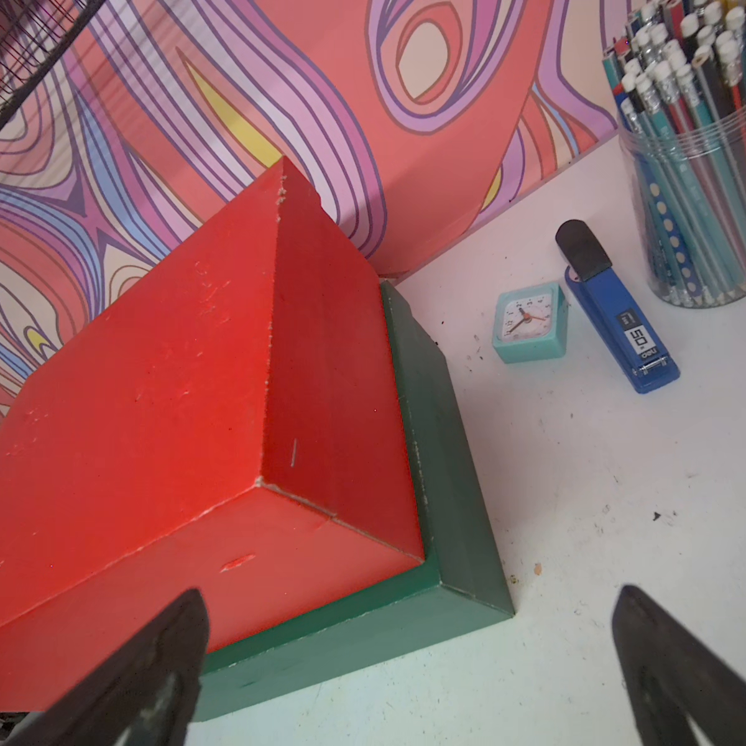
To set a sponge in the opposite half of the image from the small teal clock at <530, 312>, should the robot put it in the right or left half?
left
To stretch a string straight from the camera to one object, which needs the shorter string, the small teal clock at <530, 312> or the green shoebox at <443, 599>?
the green shoebox
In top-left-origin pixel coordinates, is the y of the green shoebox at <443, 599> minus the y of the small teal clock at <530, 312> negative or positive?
positive
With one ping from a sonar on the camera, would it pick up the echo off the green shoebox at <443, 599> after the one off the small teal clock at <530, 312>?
no
